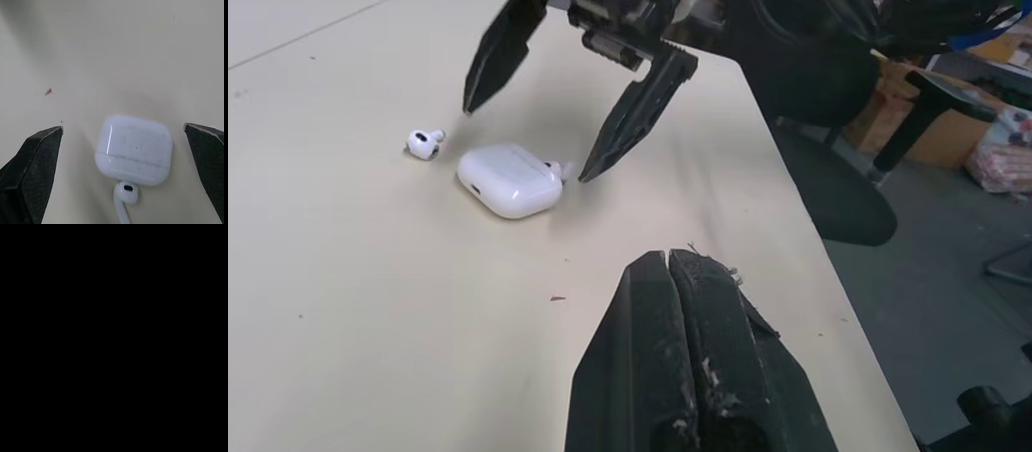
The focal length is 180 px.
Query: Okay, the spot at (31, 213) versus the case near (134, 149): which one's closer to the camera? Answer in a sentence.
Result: That would be the spot at (31, 213).
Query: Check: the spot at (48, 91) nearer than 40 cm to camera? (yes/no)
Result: yes
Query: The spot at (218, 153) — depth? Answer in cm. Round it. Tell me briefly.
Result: Depth: 7 cm.
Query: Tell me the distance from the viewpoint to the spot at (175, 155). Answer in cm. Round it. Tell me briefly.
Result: Maybe 12 cm.
